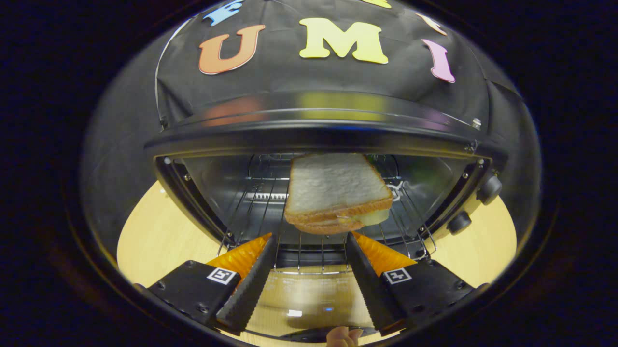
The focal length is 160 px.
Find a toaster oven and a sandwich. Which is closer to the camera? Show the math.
Toaster oven: at (318, 130), depth ≈ 6.1 cm
Sandwich: at (335, 193), depth ≈ 14.9 cm
Compare the depths: 6.1 < 14.9
Closer to the camera: toaster oven
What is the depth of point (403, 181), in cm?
21.7
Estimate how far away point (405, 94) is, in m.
0.466
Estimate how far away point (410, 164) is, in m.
0.195
